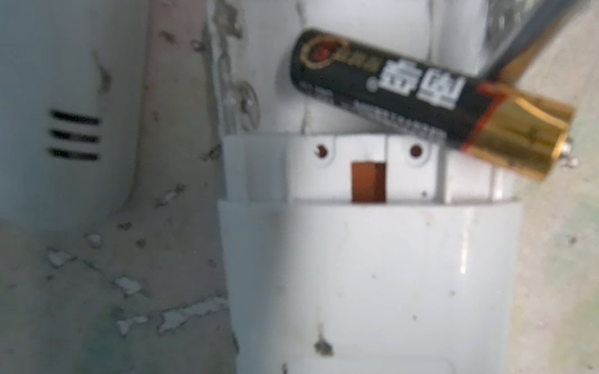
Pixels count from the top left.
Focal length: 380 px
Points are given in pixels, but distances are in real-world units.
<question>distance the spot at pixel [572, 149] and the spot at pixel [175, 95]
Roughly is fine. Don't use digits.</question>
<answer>Three inches</answer>
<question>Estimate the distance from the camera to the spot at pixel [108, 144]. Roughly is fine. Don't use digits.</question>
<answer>Three inches</answer>
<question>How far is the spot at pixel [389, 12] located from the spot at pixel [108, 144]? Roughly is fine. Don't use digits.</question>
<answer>Two inches</answer>
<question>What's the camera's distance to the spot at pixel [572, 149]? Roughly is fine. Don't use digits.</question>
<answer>Three inches</answer>
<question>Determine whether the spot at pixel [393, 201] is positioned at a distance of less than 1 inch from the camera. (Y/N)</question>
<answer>N</answer>
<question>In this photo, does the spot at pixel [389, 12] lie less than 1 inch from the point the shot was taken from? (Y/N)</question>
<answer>N</answer>
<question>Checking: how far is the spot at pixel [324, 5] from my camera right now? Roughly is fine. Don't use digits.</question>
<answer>Three inches</answer>
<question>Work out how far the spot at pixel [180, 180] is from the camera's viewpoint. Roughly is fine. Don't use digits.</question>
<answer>Three inches</answer>
